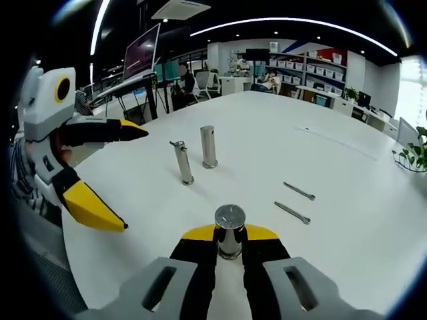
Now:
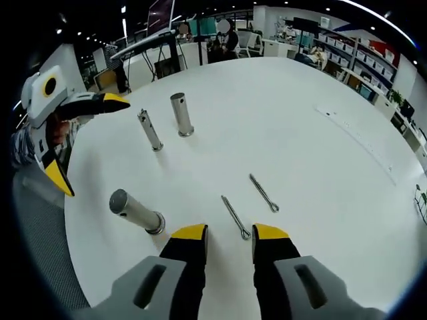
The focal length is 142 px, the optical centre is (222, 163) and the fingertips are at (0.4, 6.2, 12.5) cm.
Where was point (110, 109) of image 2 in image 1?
[126, 137]
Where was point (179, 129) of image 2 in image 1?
[204, 161]
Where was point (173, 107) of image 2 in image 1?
[203, 139]
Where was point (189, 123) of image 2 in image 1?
[214, 154]
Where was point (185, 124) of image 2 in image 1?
[211, 155]
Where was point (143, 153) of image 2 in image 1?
[173, 189]
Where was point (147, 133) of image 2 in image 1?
[180, 167]
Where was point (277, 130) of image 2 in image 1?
[280, 149]
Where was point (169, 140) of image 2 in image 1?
[197, 173]
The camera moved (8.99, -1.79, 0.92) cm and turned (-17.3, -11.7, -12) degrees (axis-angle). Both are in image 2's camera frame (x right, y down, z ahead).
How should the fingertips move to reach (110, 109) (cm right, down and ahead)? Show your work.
Match in image 1: (126, 137)
Lens distortion: too large to triangulate
Depth ≈ 15.0 cm
Right of the camera ≈ -16.7 cm
Down from the camera ≈ -8.1 cm
Offset = (right, down, depth) - fingertips = (-16.7, -8.1, 15.0) - (0.4, 6.2, 12.5) = (-17.1, -14.3, 2.5) cm
Would closing now pinch that exact spot? no
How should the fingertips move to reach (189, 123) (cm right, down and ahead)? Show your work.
Match in image 1: (214, 154)
Lens distortion: small
Without the rotation = (214, 154) rotated by (17.3, 11.7, 12) degrees = (251, 110)
Parallax in x = 251 - 189 = 62 px
Pixels from centre = 251 - 222 = 29 px
Depth = (focal length · move right - pixels from centre · move ahead) / parallax = (142 · 8.99 - 29 · 0.92) / 62 = (1276.58 - 26.68) / 62 = 1249.9 / 62 = 20.2 cm
Right of the camera ≈ -4.8 cm
Down from the camera ≈ -6.0 cm
Offset = (right, down, depth) - fingertips = (-4.8, -6.0, 20.2) - (0.4, 6.2, 12.5) = (-5.2, -12.2, 7.7) cm
Would closing now pinch that exact spot? no
